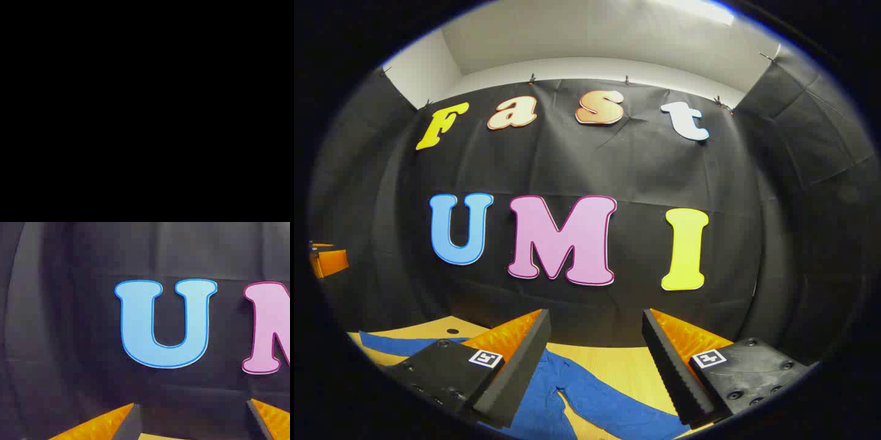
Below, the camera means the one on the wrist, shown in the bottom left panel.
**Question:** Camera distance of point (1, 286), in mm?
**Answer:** I'd say 813 mm.

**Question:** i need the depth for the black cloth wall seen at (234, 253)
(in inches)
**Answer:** The camera is 25.4 in from the black cloth wall seen at (234, 253).

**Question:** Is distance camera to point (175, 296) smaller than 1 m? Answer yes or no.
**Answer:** yes

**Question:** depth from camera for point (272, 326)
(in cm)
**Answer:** I'd estimate 59.2 cm.

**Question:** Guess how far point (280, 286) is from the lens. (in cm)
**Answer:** The depth is 57.7 cm.

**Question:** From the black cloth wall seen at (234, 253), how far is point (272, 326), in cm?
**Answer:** 28.4 cm or so.

